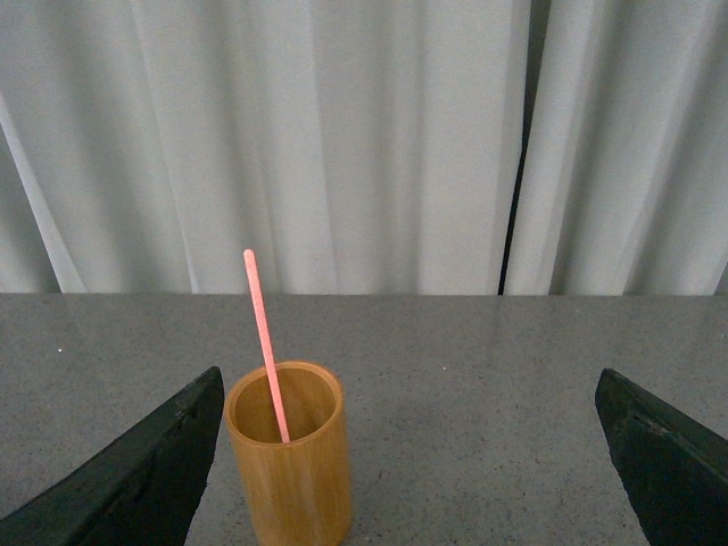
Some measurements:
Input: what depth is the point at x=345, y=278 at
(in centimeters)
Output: 64.8
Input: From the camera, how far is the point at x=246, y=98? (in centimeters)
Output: 56.2
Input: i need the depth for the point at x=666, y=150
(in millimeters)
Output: 546
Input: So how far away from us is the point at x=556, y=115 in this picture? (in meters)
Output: 0.518
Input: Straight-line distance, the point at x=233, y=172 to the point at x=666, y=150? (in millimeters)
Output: 541
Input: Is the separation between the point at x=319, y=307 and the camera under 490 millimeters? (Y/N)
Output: N
